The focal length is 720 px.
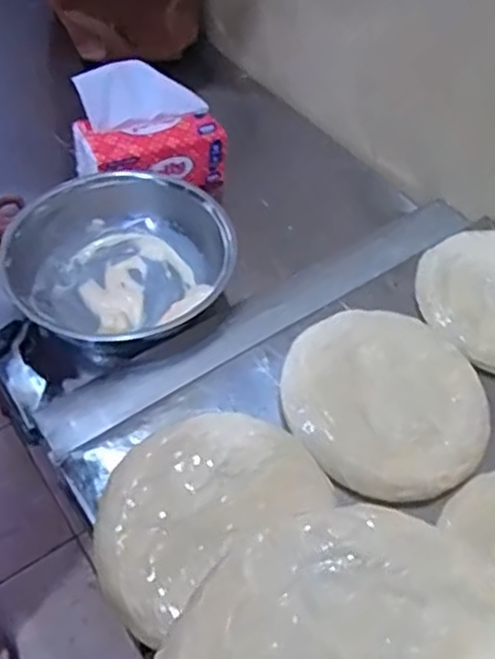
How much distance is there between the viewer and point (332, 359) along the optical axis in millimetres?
735

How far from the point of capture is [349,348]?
743mm

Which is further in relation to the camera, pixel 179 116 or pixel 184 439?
pixel 179 116

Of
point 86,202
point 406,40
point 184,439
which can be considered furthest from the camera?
point 406,40

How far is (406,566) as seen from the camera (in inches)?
14.86

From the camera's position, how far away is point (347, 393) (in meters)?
0.714

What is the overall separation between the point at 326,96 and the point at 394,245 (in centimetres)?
37.8

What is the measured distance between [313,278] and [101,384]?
0.265 metres

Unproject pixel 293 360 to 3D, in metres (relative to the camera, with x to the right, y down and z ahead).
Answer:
(0.047, 0.031, 0.734)

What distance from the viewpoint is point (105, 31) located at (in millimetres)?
1195

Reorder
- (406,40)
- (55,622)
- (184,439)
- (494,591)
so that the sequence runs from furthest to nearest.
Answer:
(55,622), (406,40), (184,439), (494,591)

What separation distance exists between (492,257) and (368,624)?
57.0 centimetres

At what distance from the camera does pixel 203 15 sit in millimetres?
1230

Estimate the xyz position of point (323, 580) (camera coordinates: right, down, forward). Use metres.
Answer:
(0.039, 0.127, 0.380)

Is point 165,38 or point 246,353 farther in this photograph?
point 165,38

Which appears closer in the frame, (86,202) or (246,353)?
(246,353)

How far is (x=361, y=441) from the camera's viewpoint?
0.687 meters

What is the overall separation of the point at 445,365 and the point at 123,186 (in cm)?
46.3

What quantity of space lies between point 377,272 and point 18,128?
83.4cm

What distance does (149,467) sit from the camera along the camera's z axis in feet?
2.148

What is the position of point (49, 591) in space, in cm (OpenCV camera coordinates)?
(-36.2, 47.7, 140.4)

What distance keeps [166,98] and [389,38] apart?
0.360 m

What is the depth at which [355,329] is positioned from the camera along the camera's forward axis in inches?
29.82
